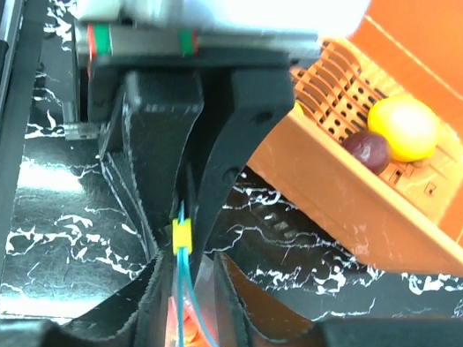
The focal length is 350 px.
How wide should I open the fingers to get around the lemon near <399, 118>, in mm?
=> 58 millimetres
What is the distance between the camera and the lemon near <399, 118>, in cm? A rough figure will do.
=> 39 centimetres
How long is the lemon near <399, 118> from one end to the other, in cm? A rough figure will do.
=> 9 centimetres
